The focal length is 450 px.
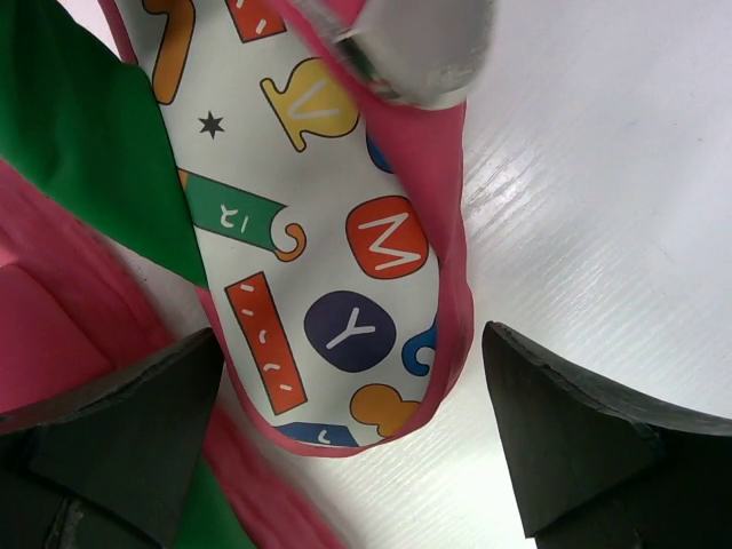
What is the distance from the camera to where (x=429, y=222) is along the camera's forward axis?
114mm

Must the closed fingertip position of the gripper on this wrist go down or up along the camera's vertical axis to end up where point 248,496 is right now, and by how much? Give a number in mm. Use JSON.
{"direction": "down", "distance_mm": 65}

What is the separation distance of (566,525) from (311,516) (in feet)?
0.42

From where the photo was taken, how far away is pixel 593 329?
0.17 m

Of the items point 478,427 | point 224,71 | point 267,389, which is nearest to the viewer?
point 224,71

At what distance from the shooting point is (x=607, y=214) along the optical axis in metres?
0.16

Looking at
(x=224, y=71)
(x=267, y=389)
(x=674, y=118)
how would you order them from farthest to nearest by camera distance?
(x=674, y=118) > (x=267, y=389) > (x=224, y=71)

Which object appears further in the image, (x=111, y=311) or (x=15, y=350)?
(x=111, y=311)

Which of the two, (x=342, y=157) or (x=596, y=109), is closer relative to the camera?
(x=342, y=157)

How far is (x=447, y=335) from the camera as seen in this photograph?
125 millimetres

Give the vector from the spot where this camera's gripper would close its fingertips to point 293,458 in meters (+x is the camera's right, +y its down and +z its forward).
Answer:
(-0.026, 0.056, 0.040)

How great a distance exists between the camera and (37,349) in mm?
113

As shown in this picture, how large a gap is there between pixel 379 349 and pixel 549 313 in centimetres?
8.1

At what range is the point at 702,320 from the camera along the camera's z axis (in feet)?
0.57

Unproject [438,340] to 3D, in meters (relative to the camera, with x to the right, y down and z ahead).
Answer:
(0.019, 0.017, 0.125)

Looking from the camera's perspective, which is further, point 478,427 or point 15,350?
point 478,427

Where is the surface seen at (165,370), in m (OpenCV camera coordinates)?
(-0.048, 0.022, 0.107)

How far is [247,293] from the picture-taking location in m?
0.12

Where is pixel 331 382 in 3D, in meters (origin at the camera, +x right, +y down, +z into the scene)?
(-0.011, 0.030, 0.128)

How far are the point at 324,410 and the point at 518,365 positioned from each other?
5.6 centimetres

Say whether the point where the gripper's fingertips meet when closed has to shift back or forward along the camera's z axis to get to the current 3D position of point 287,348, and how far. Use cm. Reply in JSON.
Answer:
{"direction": "back", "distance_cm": 2.4}

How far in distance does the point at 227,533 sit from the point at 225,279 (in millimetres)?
91

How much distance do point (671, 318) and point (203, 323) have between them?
0.18 metres

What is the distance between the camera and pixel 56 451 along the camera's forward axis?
70 millimetres

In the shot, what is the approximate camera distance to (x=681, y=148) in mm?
154

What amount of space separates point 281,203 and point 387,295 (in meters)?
0.04

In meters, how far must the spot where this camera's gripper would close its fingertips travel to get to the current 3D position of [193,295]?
0.06
